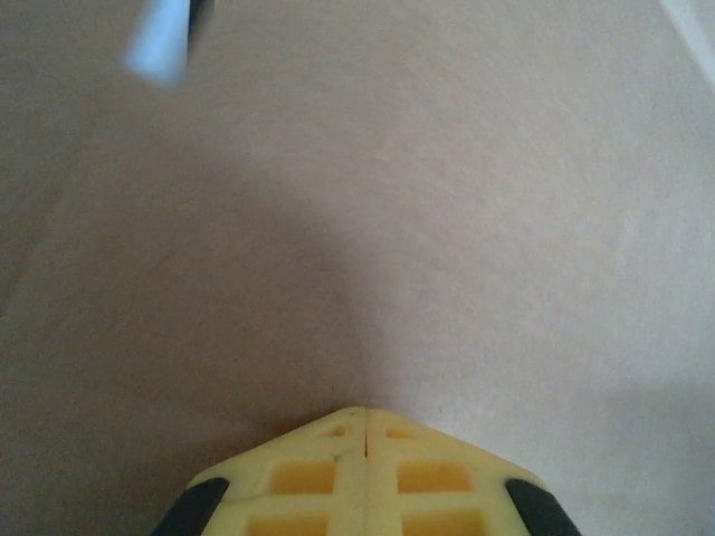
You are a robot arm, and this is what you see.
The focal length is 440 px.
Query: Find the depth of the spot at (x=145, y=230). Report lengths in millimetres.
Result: Somewhere near 72 mm.
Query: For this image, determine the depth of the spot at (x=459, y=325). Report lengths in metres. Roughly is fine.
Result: Approximately 0.11 m.
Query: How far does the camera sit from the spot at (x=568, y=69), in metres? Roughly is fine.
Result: Looks like 0.13 m.
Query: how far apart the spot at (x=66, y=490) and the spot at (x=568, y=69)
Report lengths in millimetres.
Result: Close to 155 mm.
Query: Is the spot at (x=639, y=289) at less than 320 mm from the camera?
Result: Yes
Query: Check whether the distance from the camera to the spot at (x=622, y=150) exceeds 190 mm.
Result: No
